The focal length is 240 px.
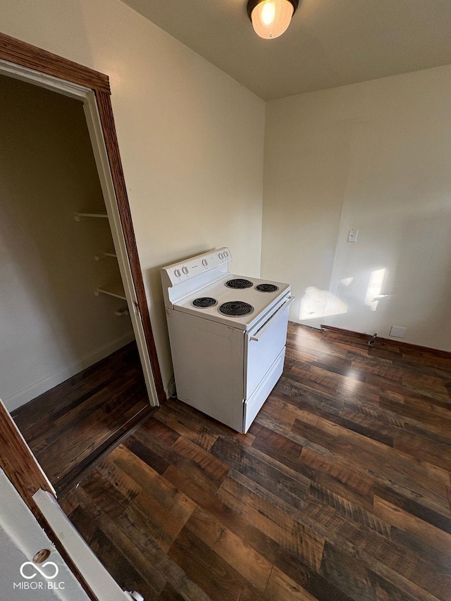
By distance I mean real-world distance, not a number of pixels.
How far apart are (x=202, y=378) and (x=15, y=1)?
189cm

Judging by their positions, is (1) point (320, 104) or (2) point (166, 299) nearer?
(2) point (166, 299)

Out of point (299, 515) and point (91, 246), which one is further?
point (91, 246)

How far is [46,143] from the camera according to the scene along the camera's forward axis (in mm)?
1772

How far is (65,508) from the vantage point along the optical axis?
127 cm

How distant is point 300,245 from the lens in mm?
2701

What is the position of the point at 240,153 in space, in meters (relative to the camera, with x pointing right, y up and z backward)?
(0.14, 1.36, -2.21)

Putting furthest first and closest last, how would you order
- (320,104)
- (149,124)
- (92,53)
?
(320,104), (149,124), (92,53)

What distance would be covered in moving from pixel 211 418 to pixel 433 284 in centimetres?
230

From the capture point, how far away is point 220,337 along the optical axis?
4.66 feet

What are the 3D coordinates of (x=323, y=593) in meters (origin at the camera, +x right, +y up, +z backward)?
(0.41, -1.23, -1.00)

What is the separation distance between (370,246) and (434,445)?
167 centimetres

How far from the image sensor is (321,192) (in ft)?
7.90

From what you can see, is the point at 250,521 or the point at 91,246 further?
the point at 91,246

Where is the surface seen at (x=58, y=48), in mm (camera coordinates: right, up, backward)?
(-686, 1038, -983)

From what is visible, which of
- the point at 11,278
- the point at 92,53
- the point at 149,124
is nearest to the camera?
the point at 92,53

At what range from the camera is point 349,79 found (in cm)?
191

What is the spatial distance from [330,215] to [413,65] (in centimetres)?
112

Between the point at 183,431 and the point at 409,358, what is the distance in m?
2.22

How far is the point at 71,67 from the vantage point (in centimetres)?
102

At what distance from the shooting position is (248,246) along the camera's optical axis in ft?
8.80

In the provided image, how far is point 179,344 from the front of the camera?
1.67m

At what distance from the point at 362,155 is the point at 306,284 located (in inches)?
52.2
